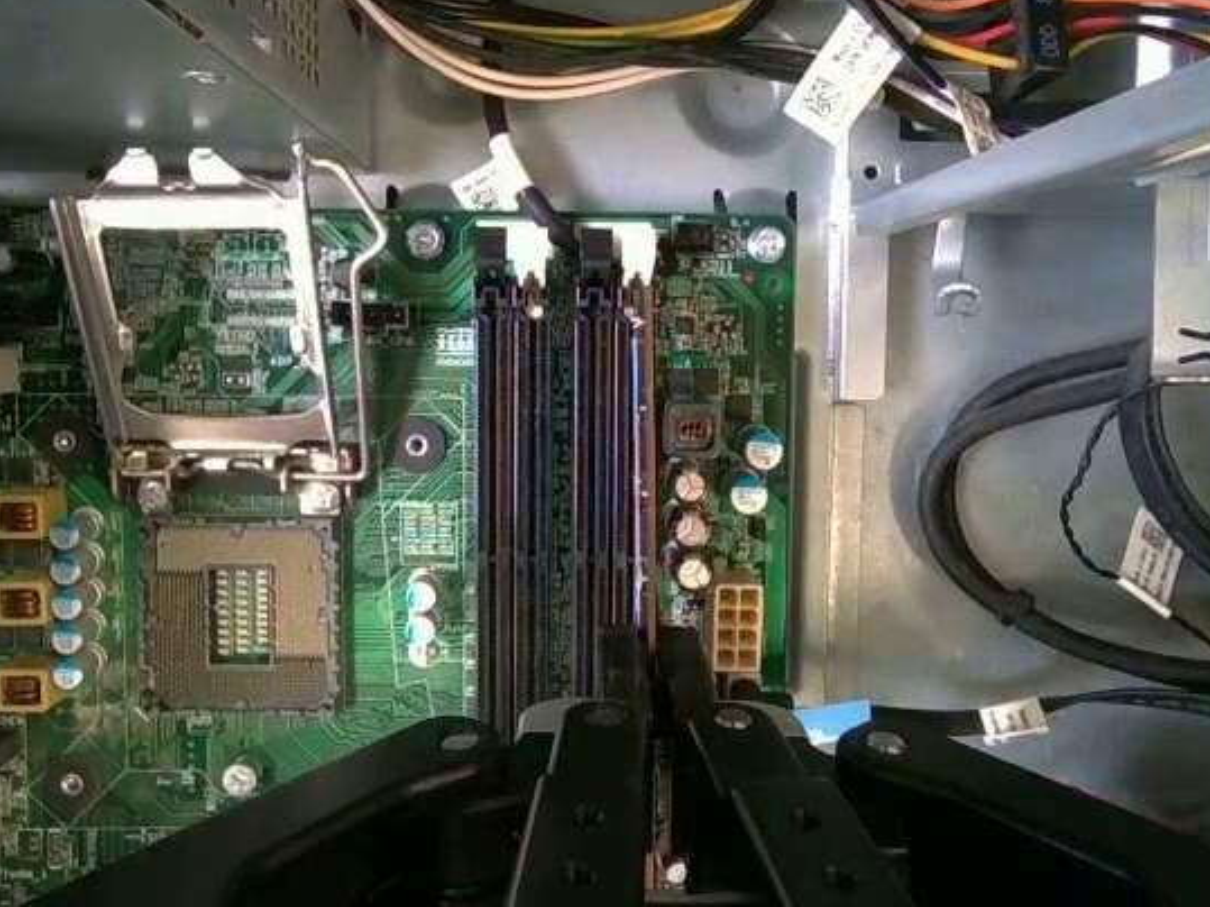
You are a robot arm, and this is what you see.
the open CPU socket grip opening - 4.0 cm
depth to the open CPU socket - 18.8 cm
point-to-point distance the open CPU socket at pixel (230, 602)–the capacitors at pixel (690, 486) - 10.1 cm
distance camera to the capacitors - 18.0 cm
